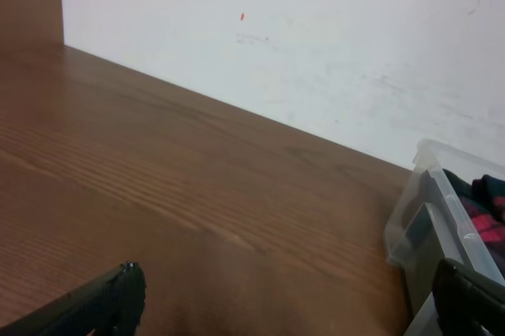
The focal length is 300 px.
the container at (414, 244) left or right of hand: right
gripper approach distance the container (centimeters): 19
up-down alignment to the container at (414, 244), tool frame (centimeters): down by 15
